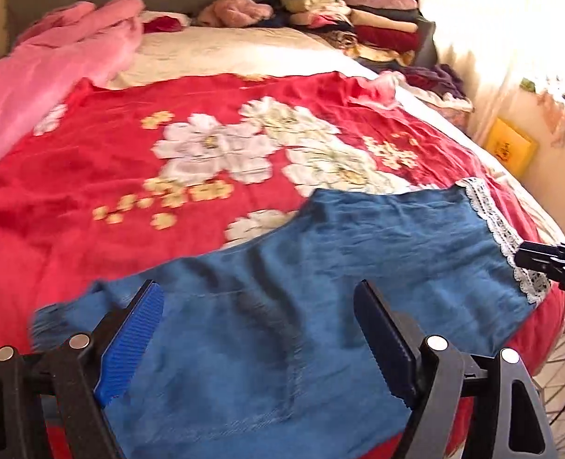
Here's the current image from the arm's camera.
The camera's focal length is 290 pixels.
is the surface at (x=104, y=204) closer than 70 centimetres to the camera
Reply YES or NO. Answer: YES
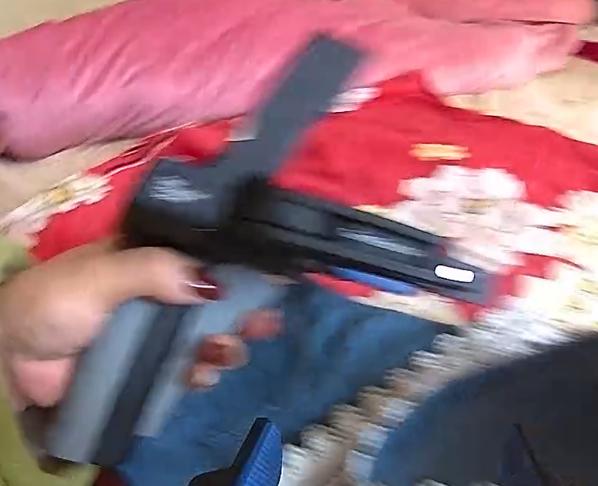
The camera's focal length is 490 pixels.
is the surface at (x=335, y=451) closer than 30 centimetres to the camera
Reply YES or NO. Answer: YES
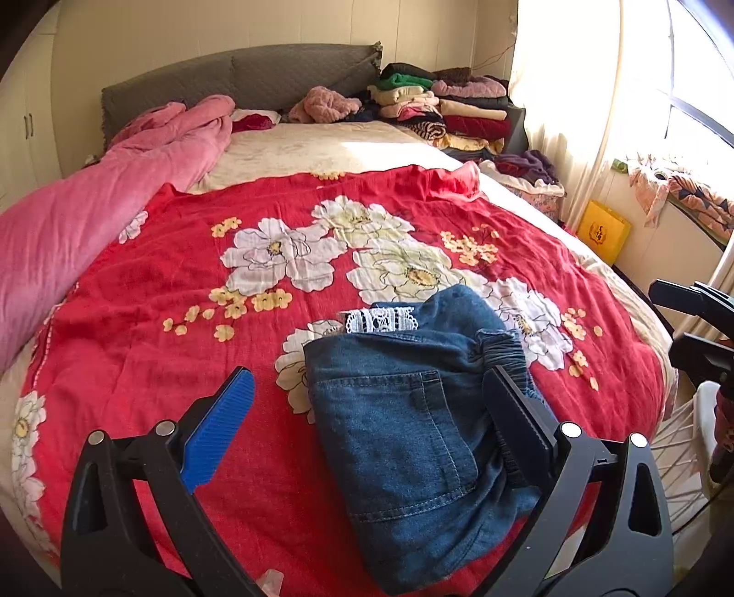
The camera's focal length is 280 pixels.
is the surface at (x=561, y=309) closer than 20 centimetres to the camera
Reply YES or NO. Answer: NO
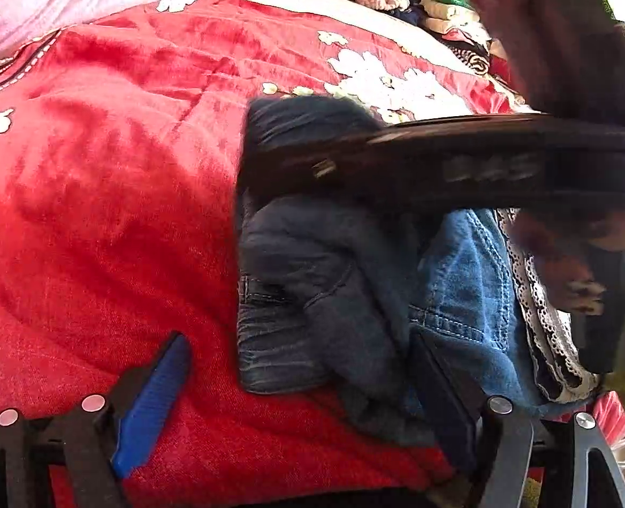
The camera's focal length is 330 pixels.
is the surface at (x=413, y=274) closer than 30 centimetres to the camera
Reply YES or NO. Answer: YES
